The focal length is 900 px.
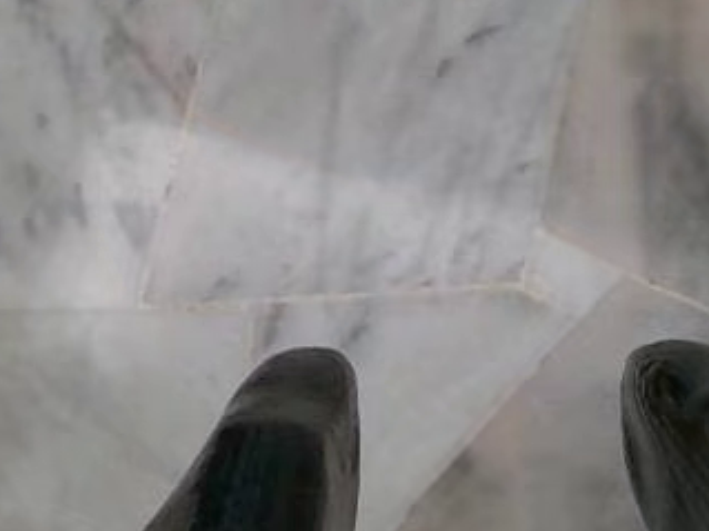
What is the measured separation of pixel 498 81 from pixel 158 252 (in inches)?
12.59

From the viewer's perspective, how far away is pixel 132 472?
748 millimetres

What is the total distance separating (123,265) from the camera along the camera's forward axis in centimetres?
79.1

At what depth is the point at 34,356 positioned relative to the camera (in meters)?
0.799

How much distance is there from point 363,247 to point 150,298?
0.630 ft

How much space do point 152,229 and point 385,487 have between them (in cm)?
30.2

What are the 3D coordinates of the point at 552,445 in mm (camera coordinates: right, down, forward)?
(147, 135, 659)

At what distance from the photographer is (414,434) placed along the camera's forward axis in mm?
687

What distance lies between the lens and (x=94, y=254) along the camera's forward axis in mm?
801

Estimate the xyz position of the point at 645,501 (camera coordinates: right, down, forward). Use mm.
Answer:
(32, 26, 96)

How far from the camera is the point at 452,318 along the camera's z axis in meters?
0.699

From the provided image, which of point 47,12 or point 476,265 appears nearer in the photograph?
point 476,265

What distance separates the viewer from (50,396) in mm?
785

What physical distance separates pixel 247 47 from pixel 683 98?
1.209 ft

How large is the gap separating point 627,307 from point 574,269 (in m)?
0.049

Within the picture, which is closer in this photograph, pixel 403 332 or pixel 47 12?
pixel 403 332

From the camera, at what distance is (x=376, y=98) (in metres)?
0.758

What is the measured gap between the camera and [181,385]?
750mm

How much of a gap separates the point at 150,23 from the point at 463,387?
1.446ft

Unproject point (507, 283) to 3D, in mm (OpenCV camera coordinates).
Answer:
(118, 15, 694)
